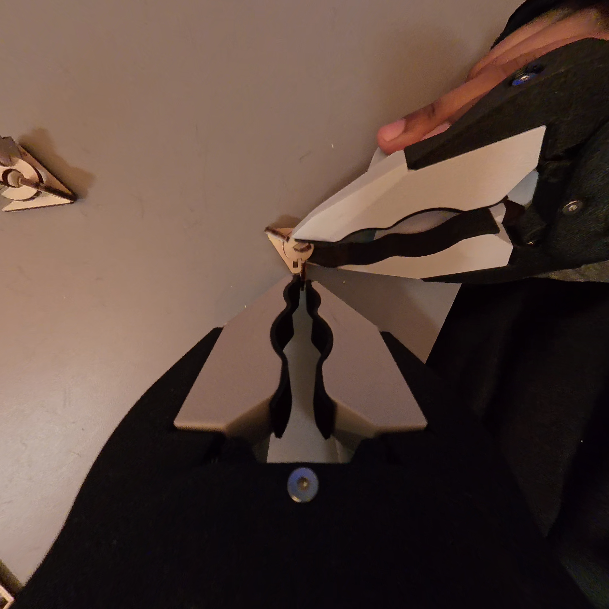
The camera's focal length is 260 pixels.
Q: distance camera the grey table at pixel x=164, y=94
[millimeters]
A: It's 132 mm away.
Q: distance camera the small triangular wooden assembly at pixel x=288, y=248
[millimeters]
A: It's 149 mm away.
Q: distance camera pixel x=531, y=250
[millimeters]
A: It's 119 mm away.
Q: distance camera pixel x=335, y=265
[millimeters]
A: It's 141 mm away.
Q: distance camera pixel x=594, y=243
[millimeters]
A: It's 107 mm away.
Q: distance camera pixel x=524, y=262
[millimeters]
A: It's 125 mm away.
